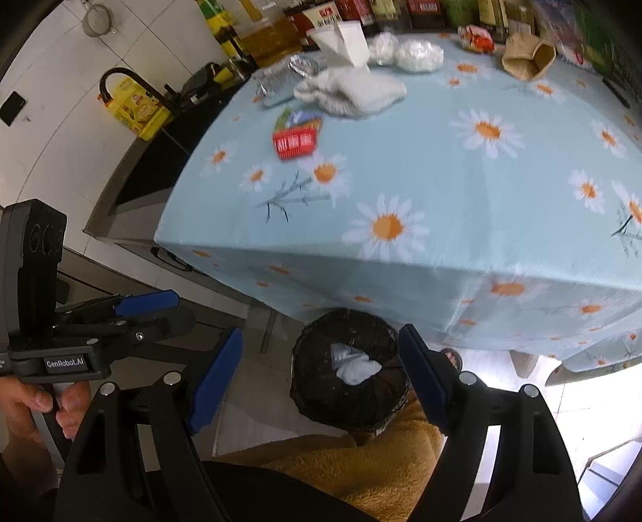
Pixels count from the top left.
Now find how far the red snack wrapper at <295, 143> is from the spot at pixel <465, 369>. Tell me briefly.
It comes to 0.97 m.
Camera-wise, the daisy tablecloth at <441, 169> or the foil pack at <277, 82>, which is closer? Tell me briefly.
The daisy tablecloth, by the look of it.
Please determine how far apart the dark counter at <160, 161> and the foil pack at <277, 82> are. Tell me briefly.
0.53 m
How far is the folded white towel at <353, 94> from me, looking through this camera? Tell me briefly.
Maybe 0.18 m.
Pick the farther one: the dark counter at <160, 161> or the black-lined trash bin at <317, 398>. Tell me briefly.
It's the dark counter.
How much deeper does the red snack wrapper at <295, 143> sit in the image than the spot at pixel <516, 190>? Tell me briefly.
The red snack wrapper at <295, 143> sits 0.08 m further back.
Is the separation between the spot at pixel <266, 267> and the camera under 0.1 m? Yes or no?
No.
